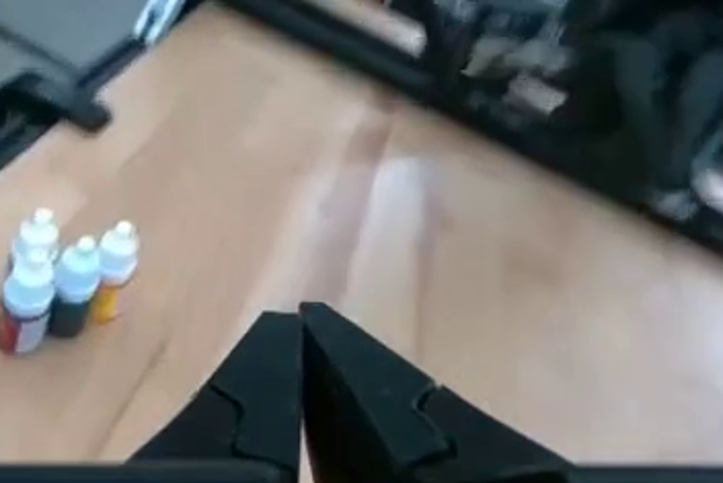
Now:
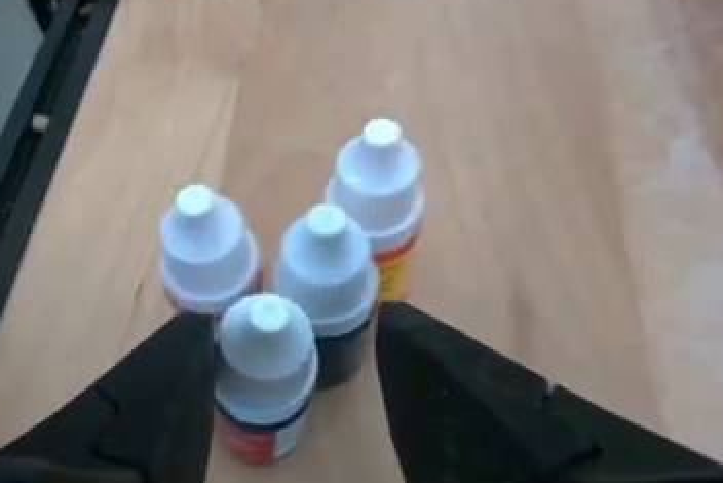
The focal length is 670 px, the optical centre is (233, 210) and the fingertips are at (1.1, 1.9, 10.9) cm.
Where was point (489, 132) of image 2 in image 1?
[191, 273]
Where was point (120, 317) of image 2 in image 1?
out of view
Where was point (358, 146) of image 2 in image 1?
[113, 231]
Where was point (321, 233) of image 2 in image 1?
[82, 250]
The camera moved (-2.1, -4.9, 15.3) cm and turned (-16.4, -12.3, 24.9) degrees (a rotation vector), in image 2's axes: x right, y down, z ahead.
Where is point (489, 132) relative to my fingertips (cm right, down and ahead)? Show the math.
Match in image 1: (191, 273)
Lens distortion: small
Corrected for the turn = (191, 273) rotated by (16.4, 12.3, -24.9) degrees = (322, 65)
Disparity in x = 322 - 489 = -167 px
Pixels from centre = 322 - 233 = 89 px
Depth = (focal length × move right - pixels from centre × move ahead) / disparity = (670 × (-2.1) - 89 × 15.3) / (-167) = (-1407 - 1361.7) / (-167) = -2768.7 / (-167) = 16.6 cm
Right of the camera = (x - centre x) × depth / focal length = (489 - 233) × 16.6 / 670 = 6.3 cm
Down from the camera = (y - centre y) × depth / focal length = (132 - 210) × 16.6 / 670 = -1.9 cm
From the fingertips = (right, down, depth) - fingertips = (6.3, -1.9, 16.6) - (1.1, 1.9, 10.9) = (5.2, -3.8, 5.7) cm
Between the fingers? no
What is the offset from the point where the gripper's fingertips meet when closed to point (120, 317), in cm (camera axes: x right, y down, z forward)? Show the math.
Match in image 1: out of view, so can't triangulate
Depth ≈ 14.9 cm
Right of the camera = (x - centre x) × depth / focal length = (120 - 233) × 14.9 / 670 = -2.5 cm
Down from the camera = (y - centre y) × depth / focal length = (317 - 210) × 14.9 / 670 = 2.4 cm
From the fingertips = (right, down, depth) - fingertips = (-2.5, 2.4, 14.9) - (1.1, 1.9, 10.9) = (-3.6, 0.5, 4.0) cm
Between the fingers? no
